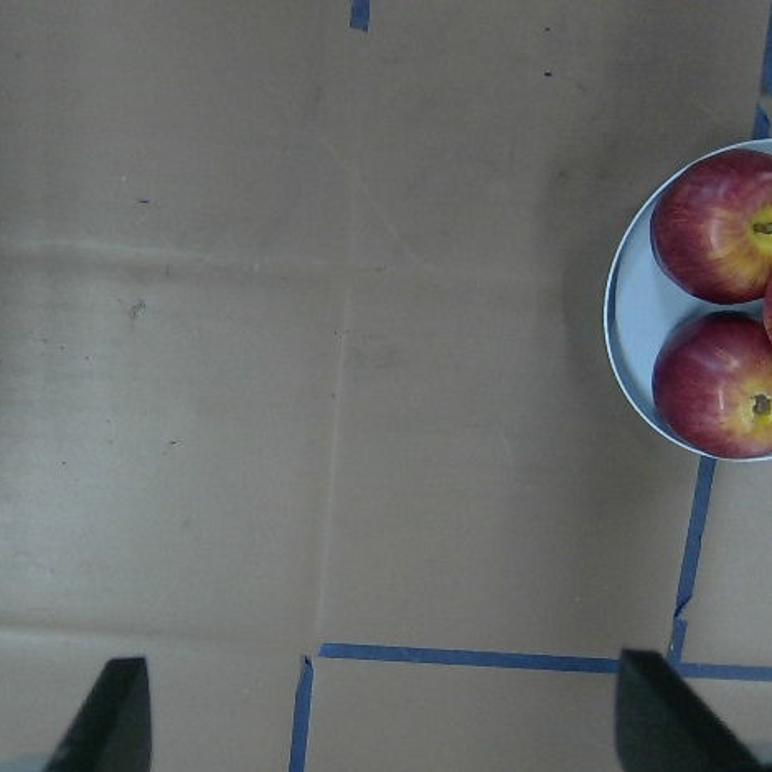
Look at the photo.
Q: Is the gripper more to the left than the apple at (741, 210) is?
A: yes
Q: Check the wrist cam and decide if the hand goes up or down to aim at the apple at (741, 210).
A: Needs to go up.
Q: What's the camera depth reading for the apple at (741, 210) in millimetres?
A: It's 375 millimeters away.
